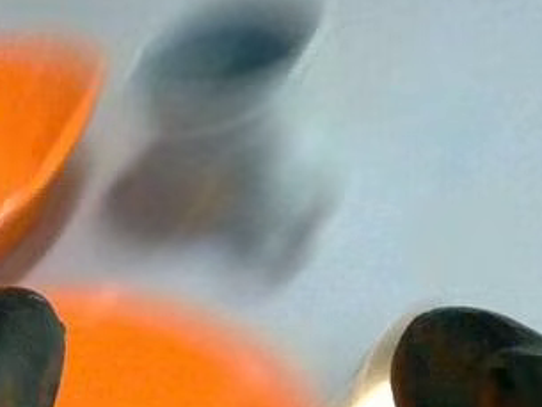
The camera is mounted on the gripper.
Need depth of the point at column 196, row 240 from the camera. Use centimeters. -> 35.1cm
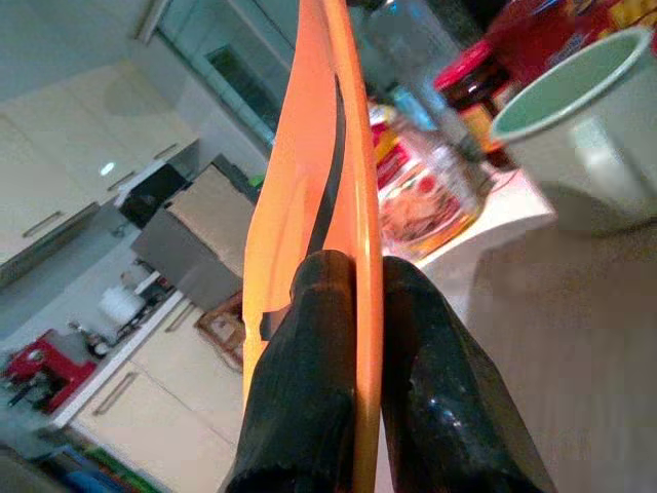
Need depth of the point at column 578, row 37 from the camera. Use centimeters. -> 26.3cm
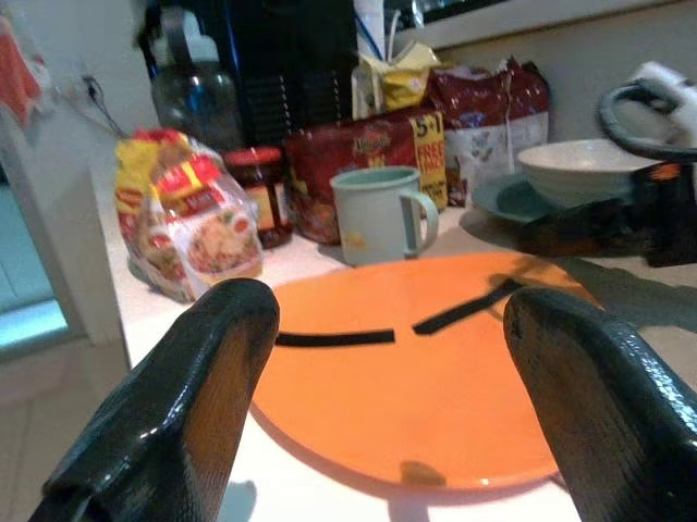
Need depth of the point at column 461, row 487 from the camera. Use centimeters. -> 16.6cm
